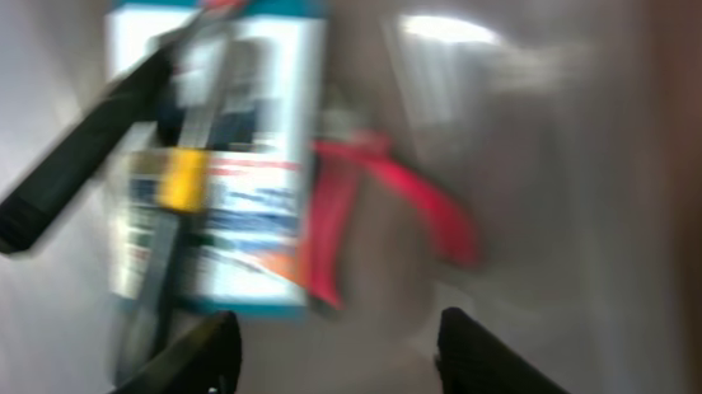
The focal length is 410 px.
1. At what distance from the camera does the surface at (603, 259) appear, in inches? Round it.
Roughly 9 inches from the viewpoint.
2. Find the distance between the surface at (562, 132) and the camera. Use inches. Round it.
About 9 inches.
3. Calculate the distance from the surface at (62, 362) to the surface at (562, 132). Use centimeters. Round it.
About 28 centimeters apart.
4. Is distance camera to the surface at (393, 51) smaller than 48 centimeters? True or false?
true
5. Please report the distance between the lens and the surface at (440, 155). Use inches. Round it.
I'd estimate 8 inches.
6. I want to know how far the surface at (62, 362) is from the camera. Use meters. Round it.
0.20 meters from the camera.
